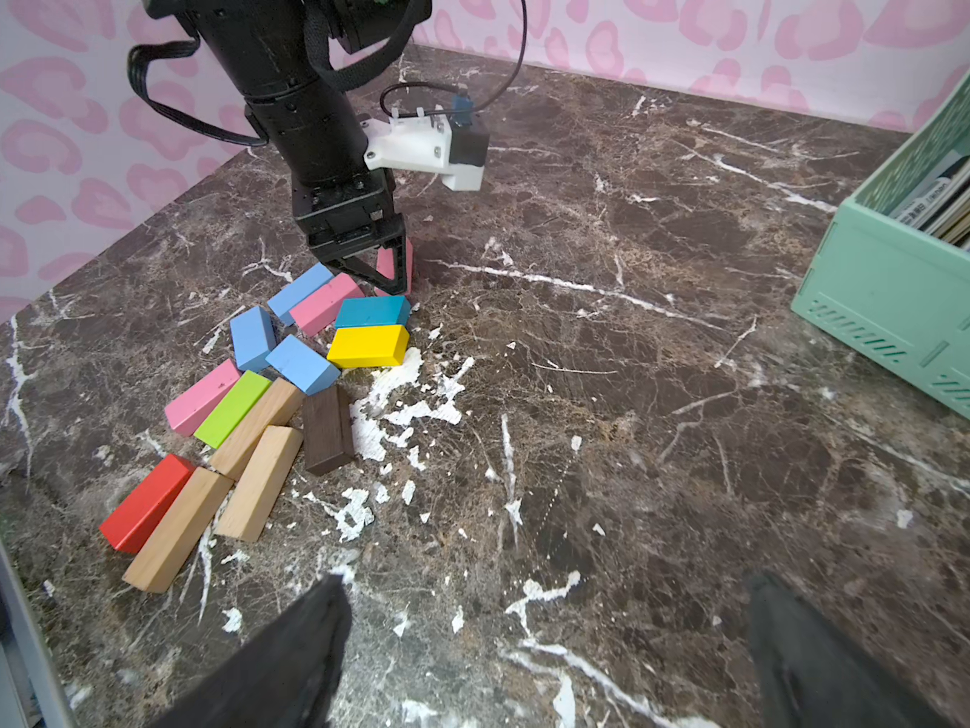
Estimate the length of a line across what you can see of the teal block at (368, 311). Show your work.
Physical size ≈ 6.5 cm
Opposite edges: (338, 313), (410, 310)
Apparent size = √((410 − 338)² + (313 − 310)²) = 72 px
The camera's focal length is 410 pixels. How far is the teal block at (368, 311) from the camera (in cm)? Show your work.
Distance from the camera = focal length × physical size ÷ apparent size = 410 × 6.5 ÷ 72 = 37.0 cm
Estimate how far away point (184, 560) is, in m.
0.28
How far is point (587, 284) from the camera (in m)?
0.35
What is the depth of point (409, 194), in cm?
46.2
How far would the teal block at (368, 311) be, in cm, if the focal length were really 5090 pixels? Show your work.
Distance from the camera = focal length × physical size ÷ apparent size = 5090 × 6.5 ÷ 72 = 459.5 cm
